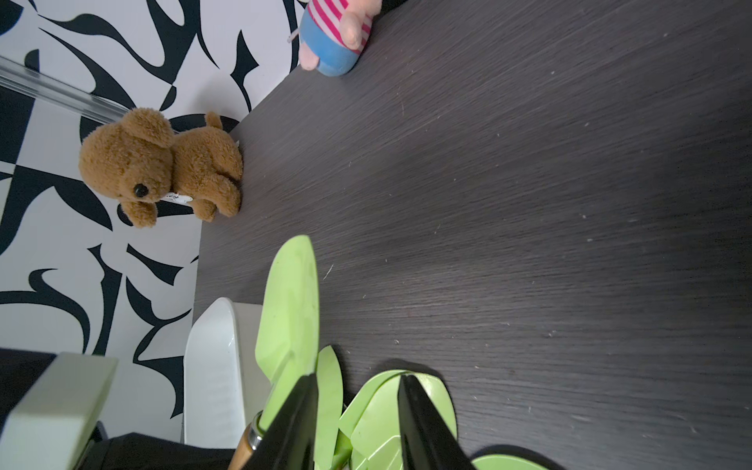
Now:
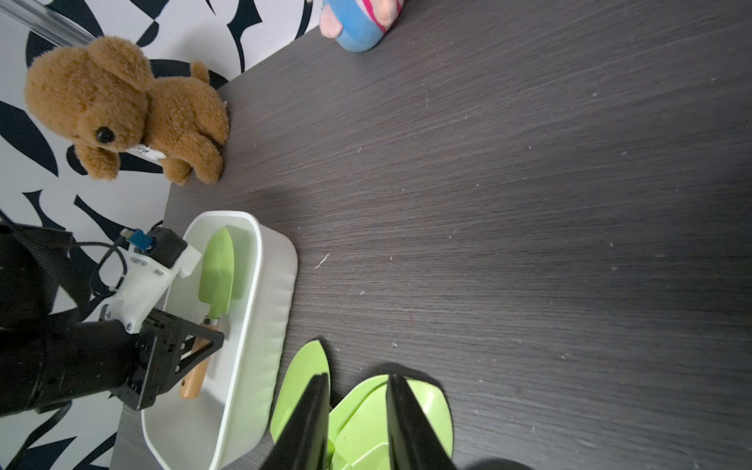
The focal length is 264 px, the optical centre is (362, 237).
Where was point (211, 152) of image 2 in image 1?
[229, 188]
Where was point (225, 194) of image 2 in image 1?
[245, 223]
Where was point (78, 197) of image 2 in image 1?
[129, 246]
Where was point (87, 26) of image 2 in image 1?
[121, 101]
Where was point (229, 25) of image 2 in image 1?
[232, 74]
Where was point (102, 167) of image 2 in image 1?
[143, 217]
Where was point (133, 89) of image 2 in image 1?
[159, 148]
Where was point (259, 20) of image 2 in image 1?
[256, 65]
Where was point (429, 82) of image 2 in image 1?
[403, 90]
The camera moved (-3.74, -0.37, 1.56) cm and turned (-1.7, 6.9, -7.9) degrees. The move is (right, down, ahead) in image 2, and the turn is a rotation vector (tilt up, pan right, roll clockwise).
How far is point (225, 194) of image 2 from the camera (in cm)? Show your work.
Same point in image 1: (245, 223)
Lens distortion: small
Without the rotation = (245, 223) rotated by (1.7, -6.9, 7.9) degrees = (208, 195)
Disparity in x = 208 - 225 = -17 px
Pixels from centre = 208 - 362 = -154 px
Depth = (focal length × move right - pixels from centre × move ahead) / disparity = (264 × (-3.74) - (-154) × 1.56) / (-17) = (-987.36 - (-240.24)) / (-17) = -747.12 / (-17) = 43.9 cm
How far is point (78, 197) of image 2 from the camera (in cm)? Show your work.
Same point in image 1: (129, 246)
Lens distortion: small
Without the rotation = (129, 246) rotated by (1.7, -6.9, 7.9) degrees = (67, 200)
Disparity in x = 67 - 78 = -11 px
Pixels from centre = 67 - 362 = -295 px
Depth = (focal length × move right - pixels from centre × move ahead) / disparity = (264 × (-3.74) - (-295) × 1.56) / (-11) = (-987.36 - (-460.2)) / (-11) = -527.16 / (-11) = 47.9 cm
